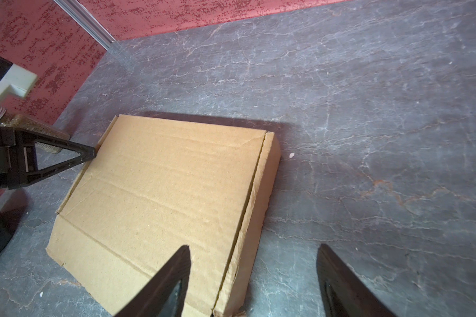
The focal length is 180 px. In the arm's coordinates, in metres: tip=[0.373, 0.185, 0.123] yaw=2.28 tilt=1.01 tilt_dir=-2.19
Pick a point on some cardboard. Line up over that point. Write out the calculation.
Cardboard: pixel (175, 185)
Where the gripper would land: (287, 255)
Gap right in the picture ~ -0.113 m
Gap up in the picture ~ 0.068 m
Picture right, in the arm's axes = (cos(yaw), sin(yaw)) = (cos(2.28), sin(2.28)) = (-0.651, 0.759)
Picture up, in the arm's axes = (-sin(yaw), cos(yaw)) = (-0.759, -0.651)
Move = gap right * picture right + gap up * picture up = -0.113 * (-0.651, 0.759) + 0.068 * (-0.759, -0.651) = (0.022, -0.130) m
New position = tip + move = (0.373, 0.185) + (0.022, -0.130) = (0.395, 0.055) m
Length of the move = sqrt(0.022**2 + (-0.130)**2) = 0.132 m
Lined up before moving (within 0.02 m)? 0.132 >= 0.02, so no
